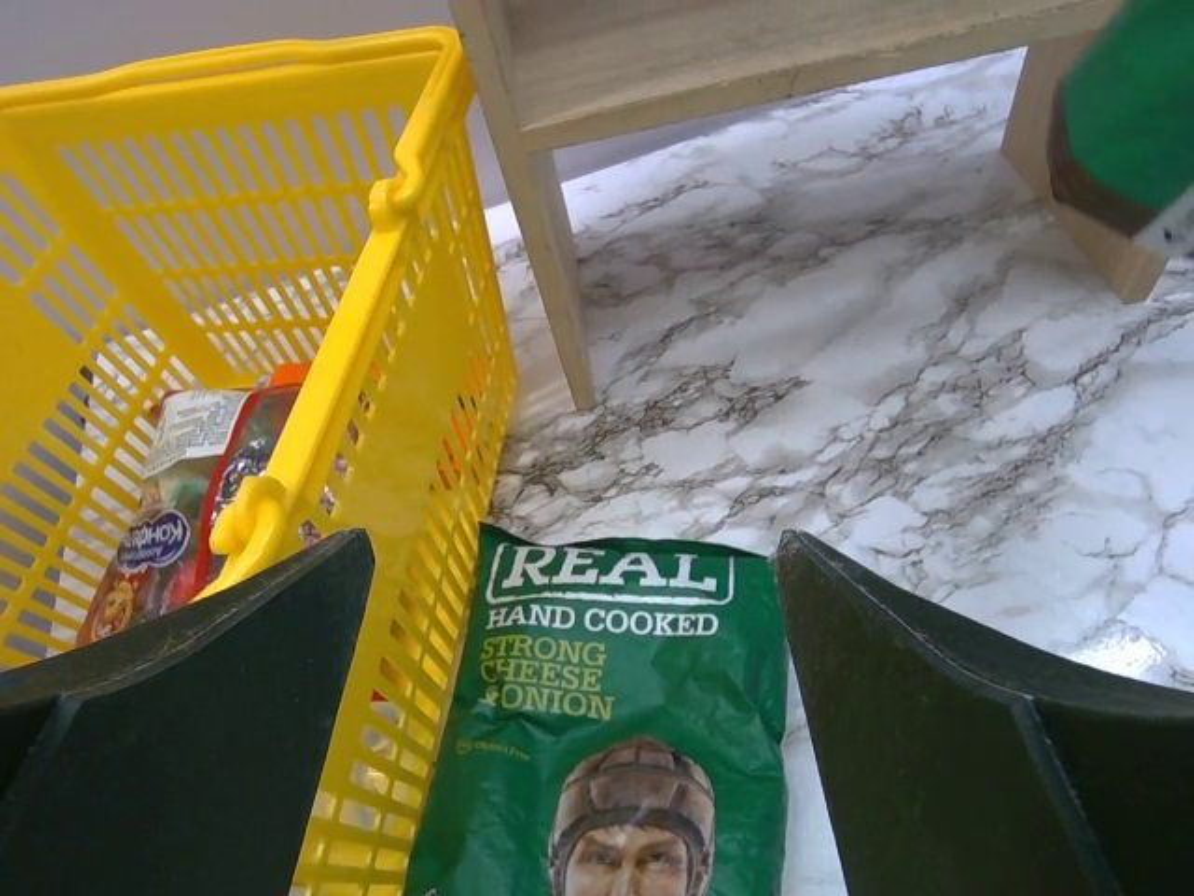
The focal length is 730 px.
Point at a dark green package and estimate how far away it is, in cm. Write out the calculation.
Location: (610, 764)
Edges: (451, 711), (780, 736)
Size in the image = √((780 - 451)² + (736 - 711)²) = 330 px
Physical size ≈ 16.3 cm
Distance from the camera = focal length · physical size / size in the image = 730 · 16.3 / 330 = 36.1 cm
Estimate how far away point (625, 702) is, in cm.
35.9
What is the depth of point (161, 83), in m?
0.415
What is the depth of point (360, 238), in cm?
47.4
